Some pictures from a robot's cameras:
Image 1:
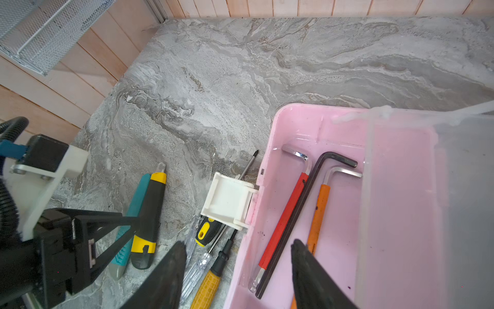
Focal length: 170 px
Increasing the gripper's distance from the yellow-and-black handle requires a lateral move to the right.
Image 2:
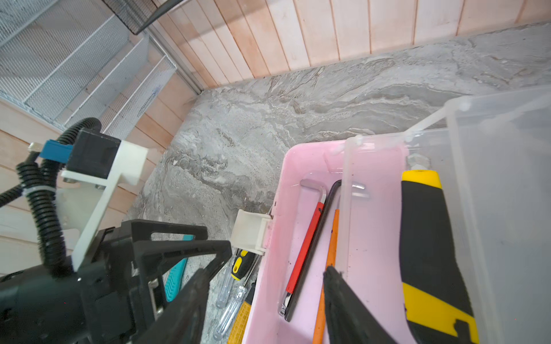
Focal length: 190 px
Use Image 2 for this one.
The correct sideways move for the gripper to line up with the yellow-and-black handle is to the right.
